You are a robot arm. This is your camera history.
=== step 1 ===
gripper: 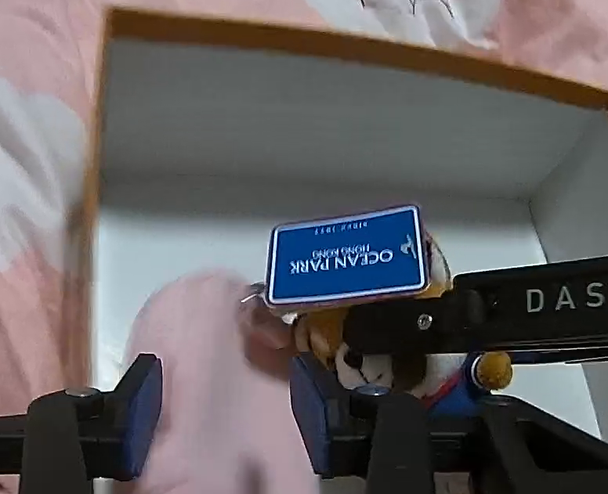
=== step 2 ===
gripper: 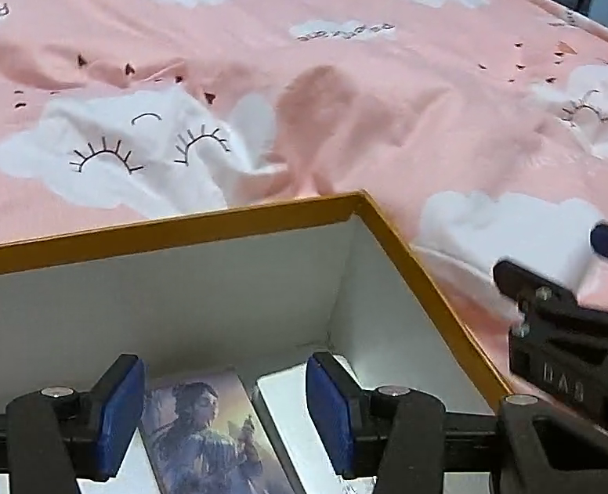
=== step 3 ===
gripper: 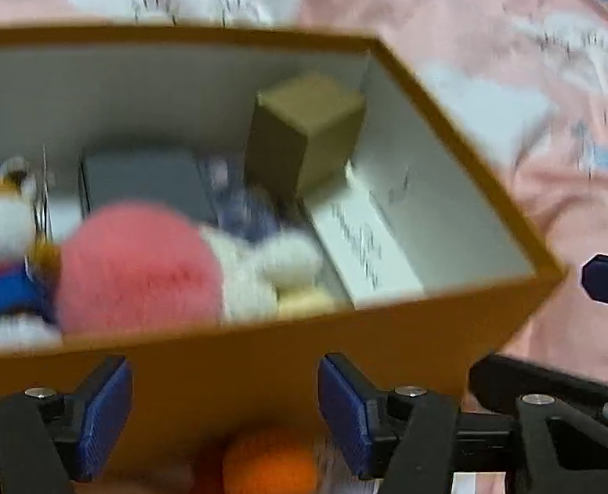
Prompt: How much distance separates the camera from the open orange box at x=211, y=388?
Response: That's 207 mm.

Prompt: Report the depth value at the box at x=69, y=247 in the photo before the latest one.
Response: The box at x=69, y=247 in the photo before the latest one sits about 237 mm away.

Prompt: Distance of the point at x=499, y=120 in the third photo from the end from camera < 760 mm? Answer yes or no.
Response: yes

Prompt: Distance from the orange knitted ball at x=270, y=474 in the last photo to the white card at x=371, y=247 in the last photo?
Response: roughly 172 mm

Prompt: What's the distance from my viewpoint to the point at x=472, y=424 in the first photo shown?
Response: Somewhere near 96 mm.

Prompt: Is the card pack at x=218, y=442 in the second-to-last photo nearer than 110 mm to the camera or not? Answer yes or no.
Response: no

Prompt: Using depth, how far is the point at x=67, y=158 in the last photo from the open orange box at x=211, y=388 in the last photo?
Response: It's about 223 mm.

